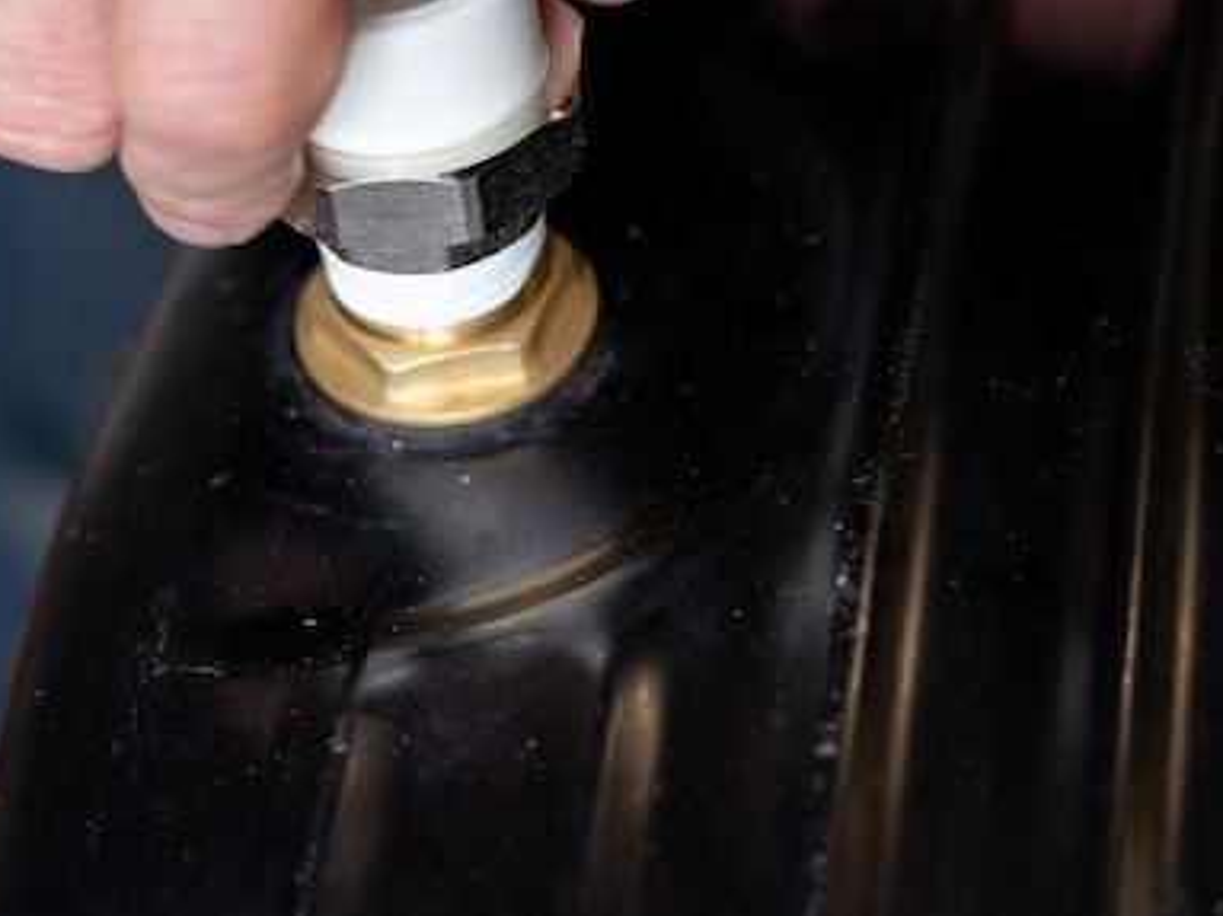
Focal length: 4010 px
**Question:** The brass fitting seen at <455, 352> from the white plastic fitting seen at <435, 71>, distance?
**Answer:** 5.2 centimeters

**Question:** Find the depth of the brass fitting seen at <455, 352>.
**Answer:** 50.6 centimeters

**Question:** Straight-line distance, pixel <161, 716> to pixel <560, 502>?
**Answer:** 5.7 centimeters

